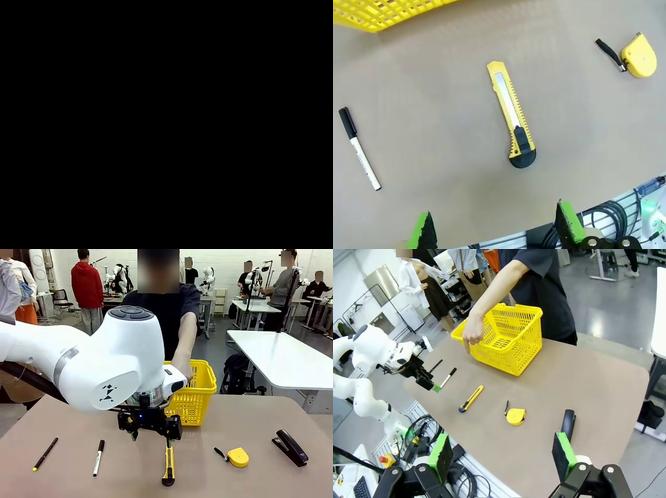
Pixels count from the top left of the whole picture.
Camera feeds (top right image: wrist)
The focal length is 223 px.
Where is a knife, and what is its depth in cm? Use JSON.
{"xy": [512, 118], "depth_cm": 28.8}
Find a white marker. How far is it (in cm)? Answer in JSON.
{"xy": [359, 156], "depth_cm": 30.8}
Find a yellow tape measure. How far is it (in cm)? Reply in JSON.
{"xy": [639, 54], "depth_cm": 24.9}
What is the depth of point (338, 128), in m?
0.307
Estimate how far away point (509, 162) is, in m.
0.302
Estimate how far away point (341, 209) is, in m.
0.327
